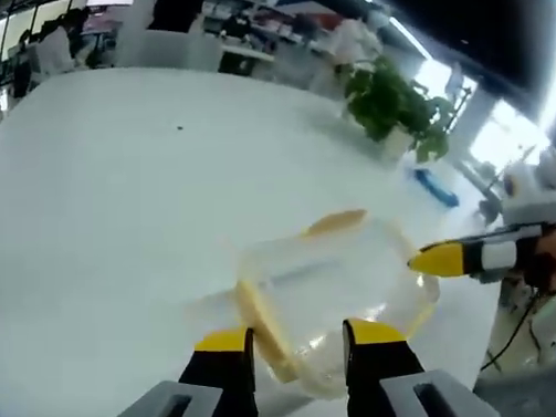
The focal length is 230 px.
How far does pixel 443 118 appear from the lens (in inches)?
22.72

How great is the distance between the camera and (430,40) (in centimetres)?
320.4

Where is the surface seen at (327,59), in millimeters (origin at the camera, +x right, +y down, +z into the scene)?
(284, -922, 1202)

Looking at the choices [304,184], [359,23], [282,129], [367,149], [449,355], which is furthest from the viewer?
[359,23]

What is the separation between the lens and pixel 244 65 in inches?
124.33

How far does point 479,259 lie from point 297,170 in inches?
12.11

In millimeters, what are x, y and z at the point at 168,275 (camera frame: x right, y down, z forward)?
(-95, 56, 179)

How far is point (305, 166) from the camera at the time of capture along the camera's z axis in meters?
0.416

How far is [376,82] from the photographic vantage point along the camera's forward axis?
538 millimetres

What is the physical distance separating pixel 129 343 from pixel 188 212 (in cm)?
14.9

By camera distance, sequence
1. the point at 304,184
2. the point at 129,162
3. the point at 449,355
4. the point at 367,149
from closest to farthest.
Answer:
the point at 449,355
the point at 129,162
the point at 304,184
the point at 367,149

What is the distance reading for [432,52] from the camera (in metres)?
3.414

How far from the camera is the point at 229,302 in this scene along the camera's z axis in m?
0.181

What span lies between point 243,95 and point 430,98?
1.910ft

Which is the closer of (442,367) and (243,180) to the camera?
(442,367)

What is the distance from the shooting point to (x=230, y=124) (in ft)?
1.487

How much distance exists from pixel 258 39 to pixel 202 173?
4.656m

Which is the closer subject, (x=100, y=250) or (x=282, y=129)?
(x=100, y=250)

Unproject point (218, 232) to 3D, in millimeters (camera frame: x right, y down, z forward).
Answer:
(-62, 25, 235)

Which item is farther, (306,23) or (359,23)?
(306,23)

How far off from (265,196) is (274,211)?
3.0 centimetres

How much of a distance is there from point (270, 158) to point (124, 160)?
9.28 inches

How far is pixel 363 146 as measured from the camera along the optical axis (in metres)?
0.669
